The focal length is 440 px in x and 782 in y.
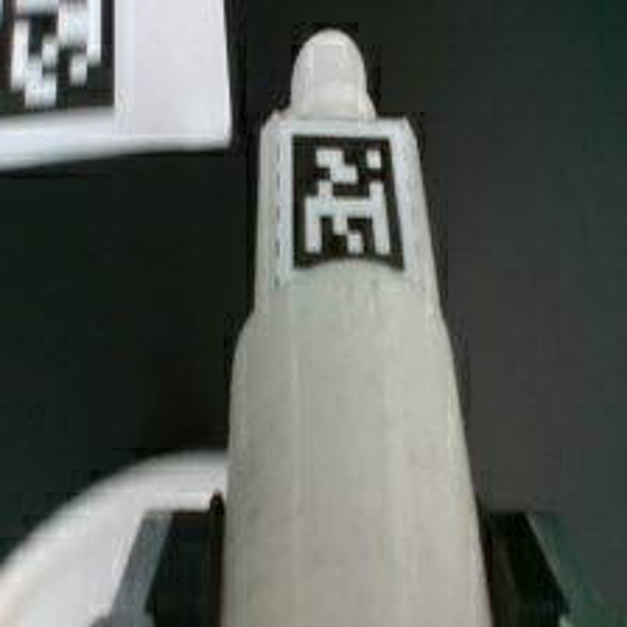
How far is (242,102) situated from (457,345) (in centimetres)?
11.4

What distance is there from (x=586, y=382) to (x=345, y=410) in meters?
0.154

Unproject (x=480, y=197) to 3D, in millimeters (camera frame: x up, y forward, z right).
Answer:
(29, 209, 76)

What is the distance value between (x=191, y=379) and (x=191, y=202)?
1.74 inches

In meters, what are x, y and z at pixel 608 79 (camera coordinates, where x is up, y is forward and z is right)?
(0.068, 0.235, 0.155)

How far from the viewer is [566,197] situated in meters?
0.216

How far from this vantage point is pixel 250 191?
0.193 metres

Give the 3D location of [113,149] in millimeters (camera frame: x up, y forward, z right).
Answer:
(38, 187, -86)

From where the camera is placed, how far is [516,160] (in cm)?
21.7

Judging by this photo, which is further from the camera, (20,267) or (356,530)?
(20,267)

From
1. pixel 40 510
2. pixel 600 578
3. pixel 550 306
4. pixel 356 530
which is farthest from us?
pixel 550 306

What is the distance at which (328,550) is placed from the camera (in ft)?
0.267

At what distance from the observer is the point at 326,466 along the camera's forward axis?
8.6 centimetres

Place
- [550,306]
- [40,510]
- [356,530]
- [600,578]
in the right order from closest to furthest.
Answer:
1. [356,530]
2. [40,510]
3. [600,578]
4. [550,306]

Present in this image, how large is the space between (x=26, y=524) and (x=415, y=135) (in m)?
0.181

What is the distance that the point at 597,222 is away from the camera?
0.705ft

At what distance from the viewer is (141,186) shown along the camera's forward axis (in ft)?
0.610

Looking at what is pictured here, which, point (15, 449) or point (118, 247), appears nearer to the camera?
point (15, 449)

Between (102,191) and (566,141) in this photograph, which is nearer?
(102,191)

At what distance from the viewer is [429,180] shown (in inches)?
8.15

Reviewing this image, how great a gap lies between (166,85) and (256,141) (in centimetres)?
4.2

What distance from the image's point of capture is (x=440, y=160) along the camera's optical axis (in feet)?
0.690

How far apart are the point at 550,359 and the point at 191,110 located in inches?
6.69
